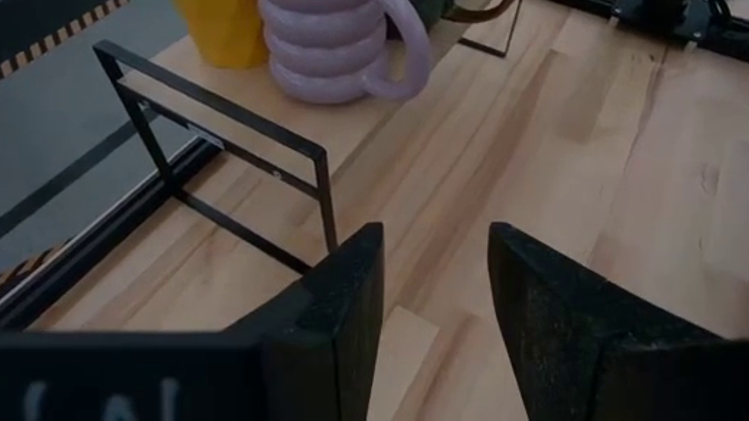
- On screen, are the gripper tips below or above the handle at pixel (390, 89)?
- Below.
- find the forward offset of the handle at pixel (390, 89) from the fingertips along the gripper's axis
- 21.7 centimetres.
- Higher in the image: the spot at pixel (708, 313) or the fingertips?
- The fingertips.
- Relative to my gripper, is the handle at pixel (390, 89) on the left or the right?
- Left.
